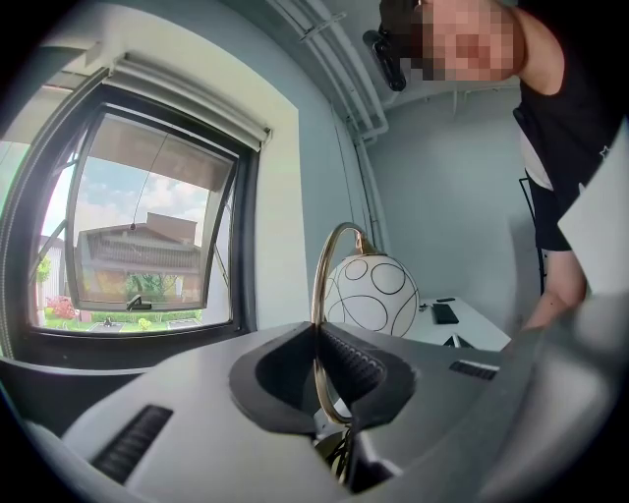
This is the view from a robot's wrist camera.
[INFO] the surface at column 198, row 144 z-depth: 43 centimeters
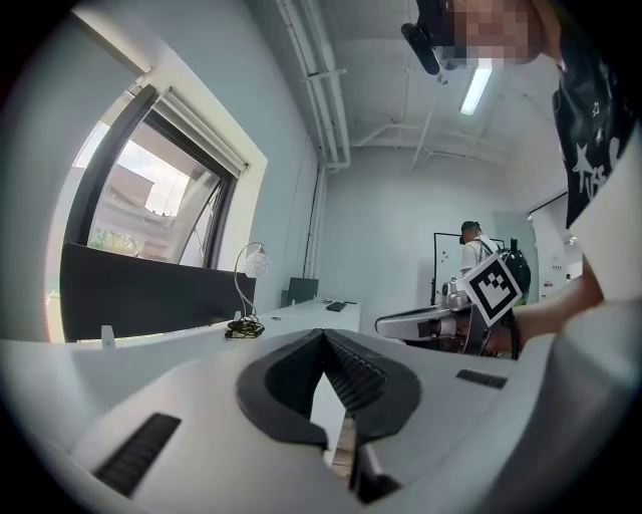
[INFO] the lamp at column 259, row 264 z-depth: 60 centimeters
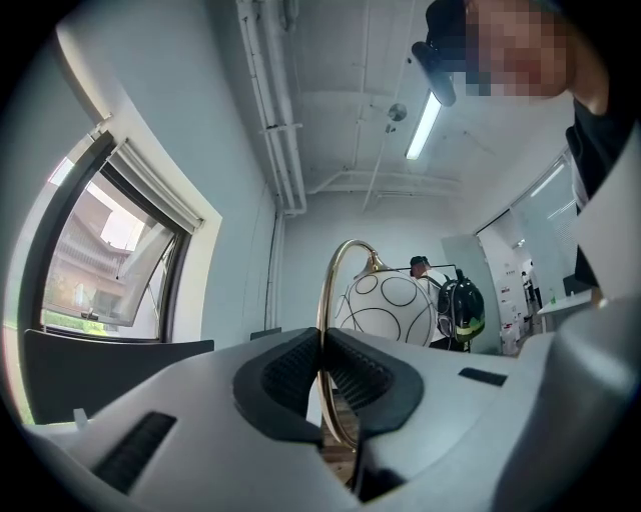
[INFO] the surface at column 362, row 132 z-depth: 180 centimeters
